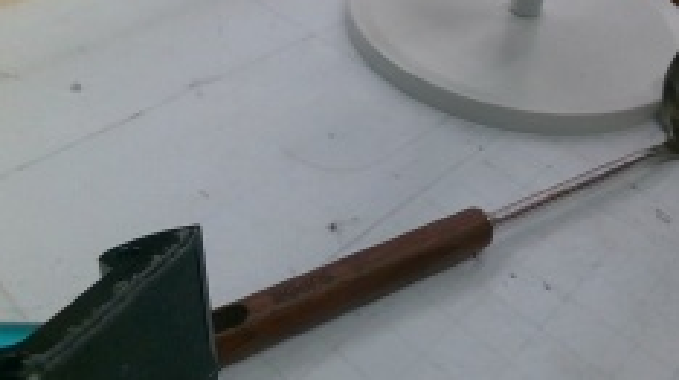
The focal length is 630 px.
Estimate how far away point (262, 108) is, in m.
0.306
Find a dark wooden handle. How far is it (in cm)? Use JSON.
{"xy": [338, 288], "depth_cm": 22.1}
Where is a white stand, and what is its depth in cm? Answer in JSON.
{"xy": [544, 62], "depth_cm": 34.0}
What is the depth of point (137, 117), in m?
0.293
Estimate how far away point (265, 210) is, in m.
0.260
